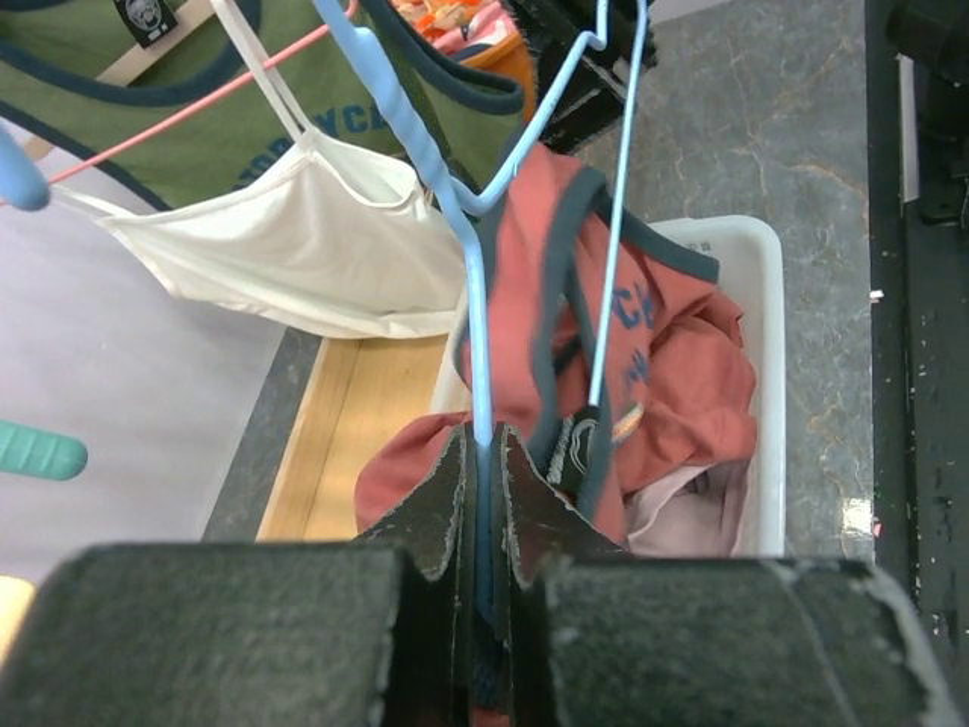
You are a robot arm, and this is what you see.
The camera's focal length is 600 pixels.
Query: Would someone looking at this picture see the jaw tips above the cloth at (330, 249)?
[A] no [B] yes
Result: [A]
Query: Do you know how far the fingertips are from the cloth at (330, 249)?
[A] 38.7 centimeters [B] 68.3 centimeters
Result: [A]
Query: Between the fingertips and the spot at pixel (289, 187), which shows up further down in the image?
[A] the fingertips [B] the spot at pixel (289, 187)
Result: [A]
